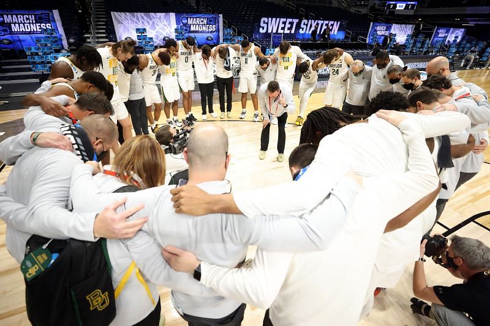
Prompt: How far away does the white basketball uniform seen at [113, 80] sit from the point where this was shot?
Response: 4.35 m

